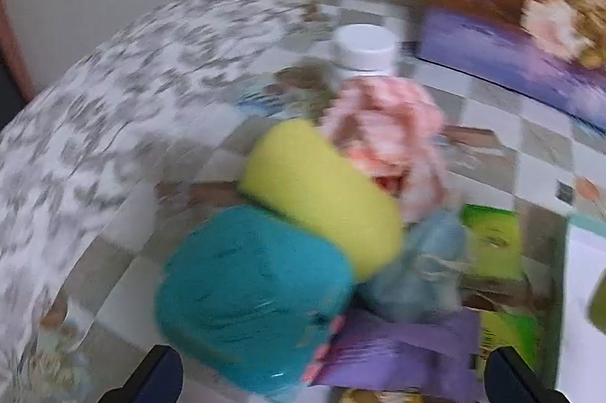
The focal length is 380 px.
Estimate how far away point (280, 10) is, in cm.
50.2
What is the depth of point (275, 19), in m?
0.486
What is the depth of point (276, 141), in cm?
19.0
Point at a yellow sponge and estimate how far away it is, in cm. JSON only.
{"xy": [326, 202], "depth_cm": 19.3}
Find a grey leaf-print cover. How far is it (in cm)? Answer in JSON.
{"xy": [53, 165], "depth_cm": 32.8}
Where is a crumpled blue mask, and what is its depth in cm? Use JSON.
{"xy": [420, 270], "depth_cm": 22.4}
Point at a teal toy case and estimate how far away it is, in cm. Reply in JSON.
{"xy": [252, 301], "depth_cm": 16.3}
